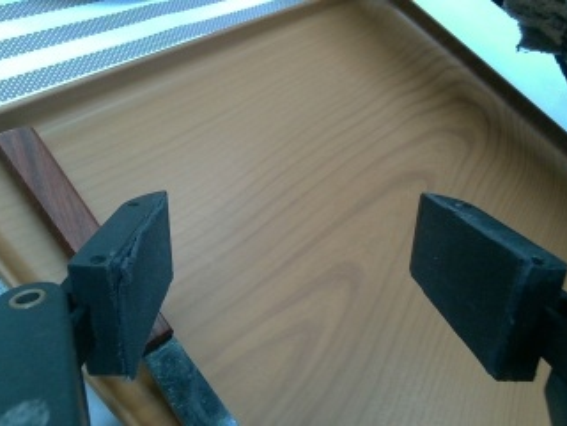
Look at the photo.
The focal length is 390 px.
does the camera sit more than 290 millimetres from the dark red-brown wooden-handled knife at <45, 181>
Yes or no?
No

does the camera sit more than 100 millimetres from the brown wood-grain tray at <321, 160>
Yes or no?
Yes

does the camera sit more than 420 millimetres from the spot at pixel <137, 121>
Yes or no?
No

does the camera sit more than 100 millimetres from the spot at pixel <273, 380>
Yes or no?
Yes

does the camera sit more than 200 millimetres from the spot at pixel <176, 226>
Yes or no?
No

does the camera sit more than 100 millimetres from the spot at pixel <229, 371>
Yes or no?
Yes

